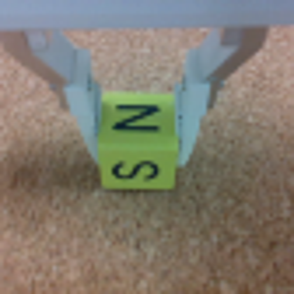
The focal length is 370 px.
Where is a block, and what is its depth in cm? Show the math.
Position in the image: (138, 141)
Edge pixels: (138, 96), (138, 187)
Apparent size = 187 - 96 = 91 px
True size: about 4.5 cm
Distance from the camera = focal length * true size / apparent size = 370 * 4.5 / 91 = 18.3 cm
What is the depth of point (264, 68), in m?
0.248
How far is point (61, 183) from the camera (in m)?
0.188
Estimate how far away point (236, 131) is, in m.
0.213
